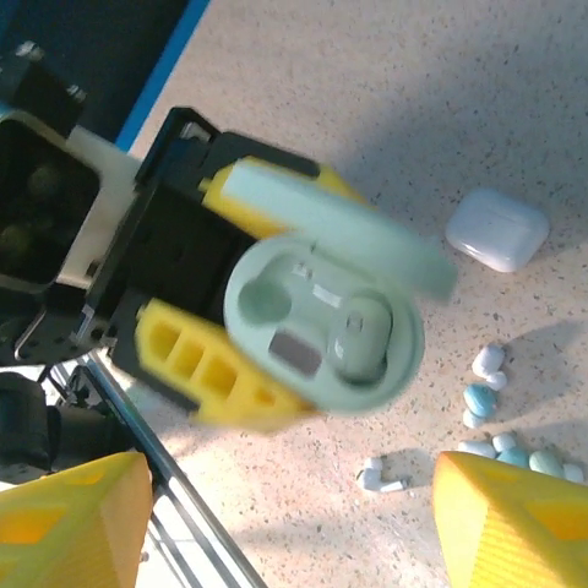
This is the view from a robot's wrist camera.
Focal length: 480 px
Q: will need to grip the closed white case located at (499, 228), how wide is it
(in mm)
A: Approximately 57 mm.
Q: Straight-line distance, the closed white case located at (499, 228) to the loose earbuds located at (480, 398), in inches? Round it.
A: Approximately 4 in.
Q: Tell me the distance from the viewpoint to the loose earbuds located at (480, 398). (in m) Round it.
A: Approximately 0.29 m.
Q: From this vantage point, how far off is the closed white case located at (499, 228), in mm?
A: Approximately 301 mm.
